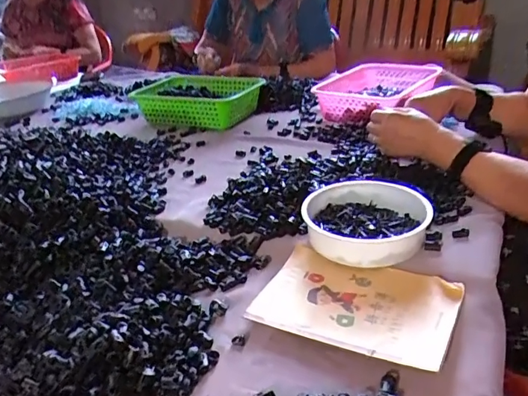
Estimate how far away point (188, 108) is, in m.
1.109
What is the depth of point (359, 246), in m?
0.590
